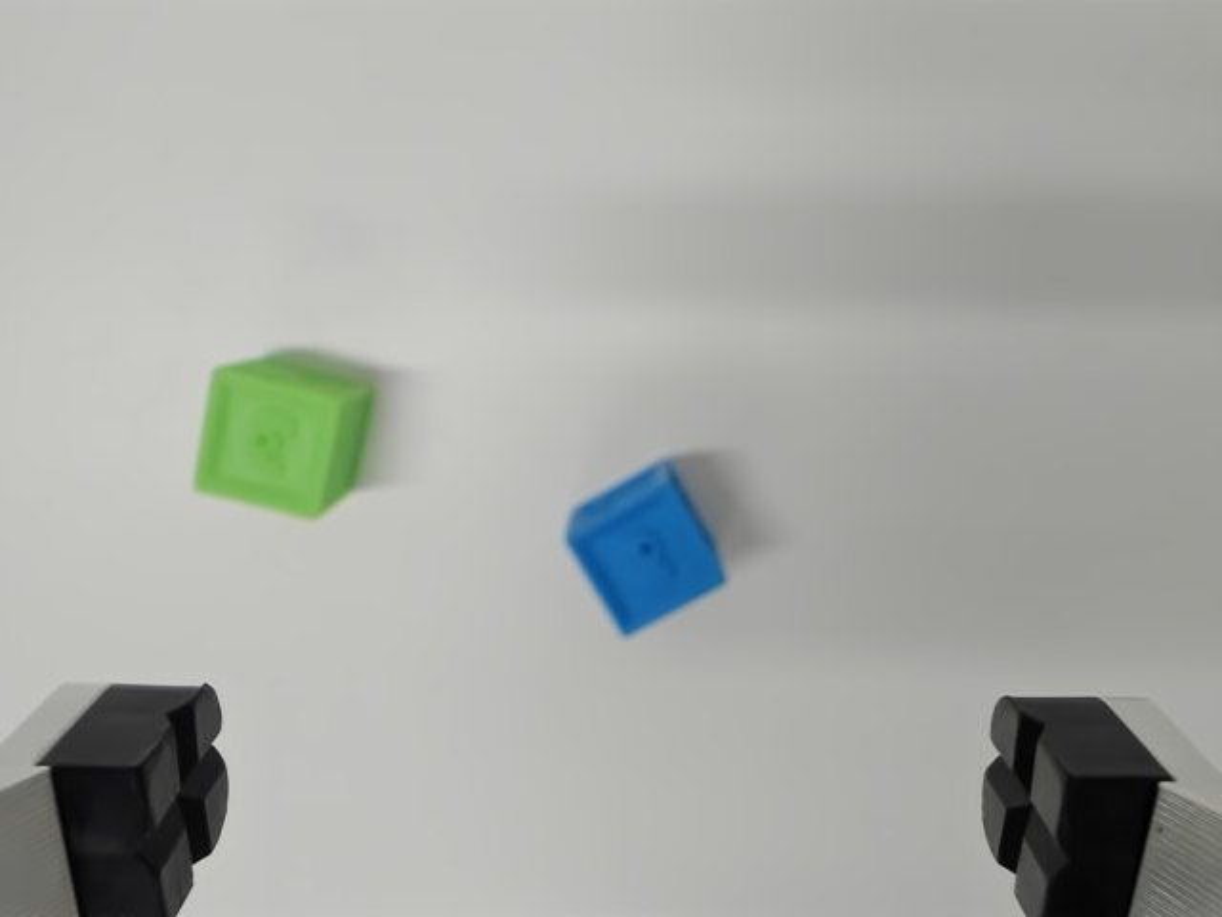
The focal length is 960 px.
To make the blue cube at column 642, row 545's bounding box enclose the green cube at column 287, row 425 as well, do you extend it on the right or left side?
Left
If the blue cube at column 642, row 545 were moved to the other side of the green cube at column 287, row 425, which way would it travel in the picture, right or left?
Left
